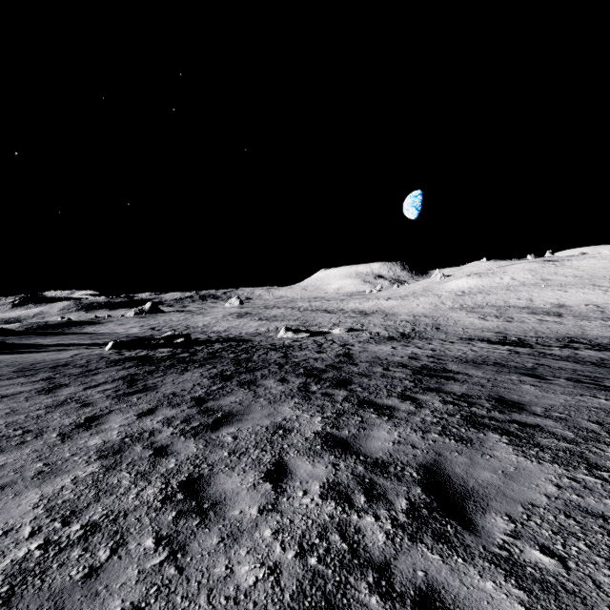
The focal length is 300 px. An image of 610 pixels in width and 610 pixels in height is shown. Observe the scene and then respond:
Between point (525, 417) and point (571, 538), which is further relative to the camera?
point (525, 417)

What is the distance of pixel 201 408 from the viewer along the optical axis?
6855 millimetres

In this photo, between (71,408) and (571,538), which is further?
(71,408)

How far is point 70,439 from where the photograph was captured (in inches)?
206

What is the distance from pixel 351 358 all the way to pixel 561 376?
306 inches

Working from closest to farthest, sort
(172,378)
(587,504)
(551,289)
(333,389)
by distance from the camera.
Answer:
(587,504), (333,389), (172,378), (551,289)

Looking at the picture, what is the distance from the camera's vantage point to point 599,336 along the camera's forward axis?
2375 cm

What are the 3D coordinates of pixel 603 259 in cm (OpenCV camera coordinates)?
(5765, -873, 5884)

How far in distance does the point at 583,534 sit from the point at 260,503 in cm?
291

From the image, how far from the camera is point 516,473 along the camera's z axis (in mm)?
3533

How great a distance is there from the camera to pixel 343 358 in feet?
48.3

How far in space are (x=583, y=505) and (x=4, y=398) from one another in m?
12.0

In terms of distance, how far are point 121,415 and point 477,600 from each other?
679 centimetres

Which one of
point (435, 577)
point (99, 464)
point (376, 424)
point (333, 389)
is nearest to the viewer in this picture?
point (435, 577)

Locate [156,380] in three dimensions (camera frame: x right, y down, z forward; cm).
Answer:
(-488, 250, 1005)

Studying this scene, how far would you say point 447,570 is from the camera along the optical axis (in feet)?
7.50

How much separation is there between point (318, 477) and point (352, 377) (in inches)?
248

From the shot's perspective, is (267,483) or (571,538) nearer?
(571,538)

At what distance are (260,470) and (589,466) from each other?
3.94 metres

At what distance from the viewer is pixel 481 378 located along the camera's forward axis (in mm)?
8961

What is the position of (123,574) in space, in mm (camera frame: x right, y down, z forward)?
(-1435, 2128, 2410)

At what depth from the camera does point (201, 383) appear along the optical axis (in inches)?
372

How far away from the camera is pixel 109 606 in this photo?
214cm
